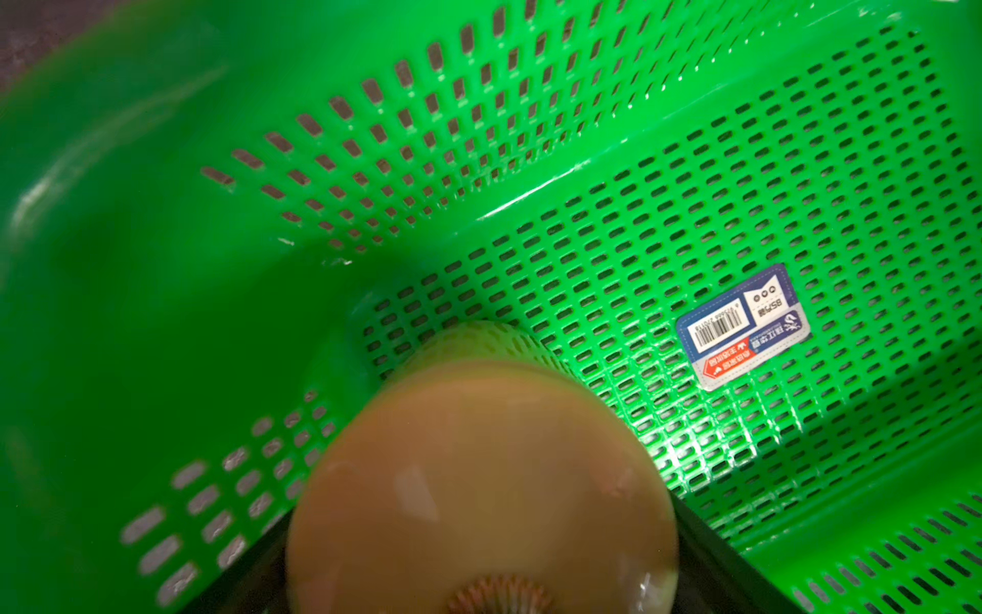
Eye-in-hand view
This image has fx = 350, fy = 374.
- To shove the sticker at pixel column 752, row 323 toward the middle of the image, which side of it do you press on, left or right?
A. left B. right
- B
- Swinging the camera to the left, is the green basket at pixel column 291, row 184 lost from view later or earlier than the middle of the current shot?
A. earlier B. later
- B
